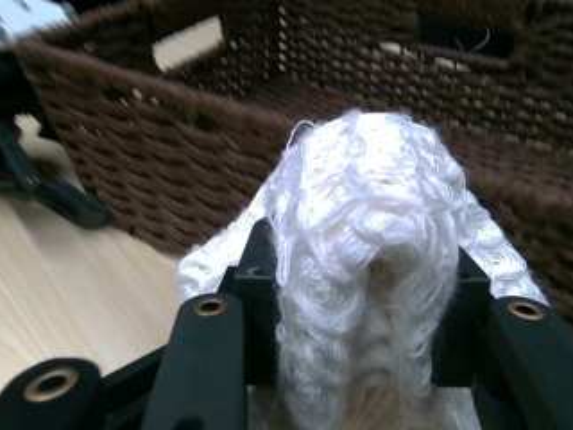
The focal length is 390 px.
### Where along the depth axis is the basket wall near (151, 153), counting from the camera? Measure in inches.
7.6 inches, roughly.

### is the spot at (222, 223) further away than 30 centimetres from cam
No.

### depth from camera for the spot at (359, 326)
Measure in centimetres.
Somewhere near 7.1 centimetres.

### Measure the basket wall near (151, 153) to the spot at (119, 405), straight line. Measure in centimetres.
Estimated: 14.9 centimetres.

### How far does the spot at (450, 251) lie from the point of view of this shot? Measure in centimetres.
The depth is 7.0 centimetres.

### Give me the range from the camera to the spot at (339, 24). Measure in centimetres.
It's about 36.2 centimetres away.

